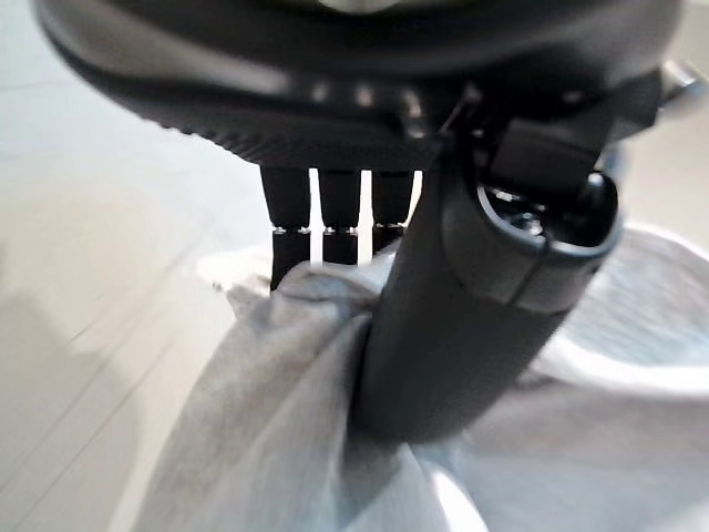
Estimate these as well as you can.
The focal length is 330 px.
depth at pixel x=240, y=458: 0.083 metres
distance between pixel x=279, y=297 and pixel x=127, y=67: 0.065 metres
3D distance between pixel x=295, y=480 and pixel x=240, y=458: 0.016 metres
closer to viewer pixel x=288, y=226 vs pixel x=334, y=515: pixel x=334, y=515
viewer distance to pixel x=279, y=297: 0.102 metres
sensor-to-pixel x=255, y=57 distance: 0.047 metres
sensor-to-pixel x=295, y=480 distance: 0.077 metres
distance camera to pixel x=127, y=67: 0.049 metres
